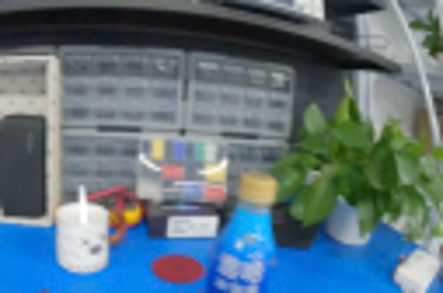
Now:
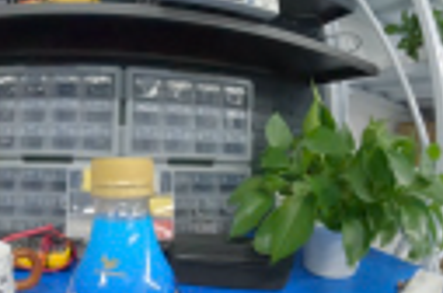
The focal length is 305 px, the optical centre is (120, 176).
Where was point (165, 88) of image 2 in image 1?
[222, 72]
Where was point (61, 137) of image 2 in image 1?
[131, 111]
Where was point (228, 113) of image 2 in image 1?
[272, 95]
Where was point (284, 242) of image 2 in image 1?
[313, 211]
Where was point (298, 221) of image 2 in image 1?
[325, 196]
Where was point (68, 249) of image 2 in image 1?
[138, 207]
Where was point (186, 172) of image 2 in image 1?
[236, 144]
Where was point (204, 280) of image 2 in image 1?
hidden
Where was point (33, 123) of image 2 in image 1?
[106, 98]
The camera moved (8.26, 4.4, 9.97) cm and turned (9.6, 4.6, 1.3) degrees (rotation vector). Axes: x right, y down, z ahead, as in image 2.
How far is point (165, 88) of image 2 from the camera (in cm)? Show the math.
Match in image 1: (222, 72)
Lens distortion: too large to triangulate
Estimated depth ≈ 58.8 cm
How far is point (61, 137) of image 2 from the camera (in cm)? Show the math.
Match in image 1: (131, 111)
Lens distortion: small
Corrected for the turn = (131, 111) rotated by (-9.6, -4.6, -1.3) degrees = (106, 163)
Shift in x = 106 − 61 = 45 px
Pixels from centre = 106 − 120 = -14 px
Depth = (focal length × move right − pixels from centre × move ahead) / shift = (305 × 8.26 − (-14) × 9.97) / 45 = (2519.3 − (-139.58)) / 45 = 2658.88 / 45 = 59.1 cm
